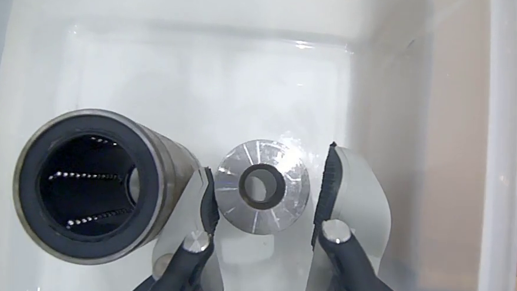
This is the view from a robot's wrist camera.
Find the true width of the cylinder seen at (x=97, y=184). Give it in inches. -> Close to 2.1 in.
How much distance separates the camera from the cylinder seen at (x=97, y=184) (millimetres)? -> The cylinder seen at (x=97, y=184) sits about 122 mm away.
